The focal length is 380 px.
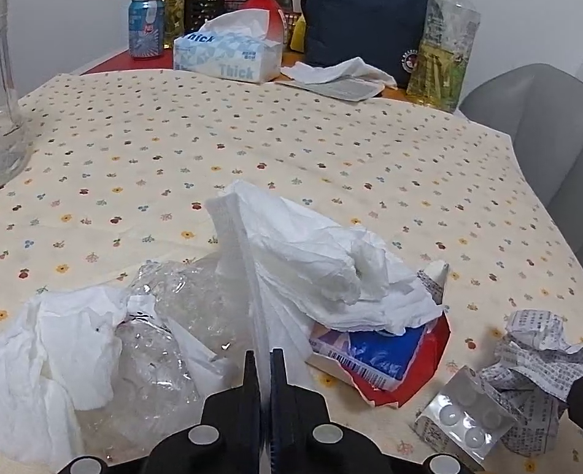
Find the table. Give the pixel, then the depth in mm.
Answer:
(322, 168), 323 mm

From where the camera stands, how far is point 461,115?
59.1 centimetres

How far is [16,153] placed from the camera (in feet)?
0.851

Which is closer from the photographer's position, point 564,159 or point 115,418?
point 115,418

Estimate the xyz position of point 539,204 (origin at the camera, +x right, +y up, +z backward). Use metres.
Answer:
(0.290, 0.043, -0.371)

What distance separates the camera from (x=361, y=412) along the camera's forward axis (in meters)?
0.155

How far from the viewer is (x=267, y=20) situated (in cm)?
46.2

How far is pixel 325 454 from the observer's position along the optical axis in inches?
2.77

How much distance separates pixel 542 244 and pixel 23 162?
0.481 metres

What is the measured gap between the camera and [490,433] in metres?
0.148

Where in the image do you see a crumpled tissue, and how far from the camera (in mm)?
(322,254), 152 mm

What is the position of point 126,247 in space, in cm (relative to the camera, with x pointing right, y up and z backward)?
(-10.0, -0.5, -21.3)

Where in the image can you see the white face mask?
(254, 266)

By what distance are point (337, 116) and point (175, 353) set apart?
0.370 metres

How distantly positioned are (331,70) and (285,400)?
574mm

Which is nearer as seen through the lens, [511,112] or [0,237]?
[0,237]

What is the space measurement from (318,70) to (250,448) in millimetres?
600

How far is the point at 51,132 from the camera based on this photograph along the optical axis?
325 mm

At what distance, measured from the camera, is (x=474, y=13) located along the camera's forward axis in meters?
0.453

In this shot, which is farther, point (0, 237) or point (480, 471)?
point (0, 237)
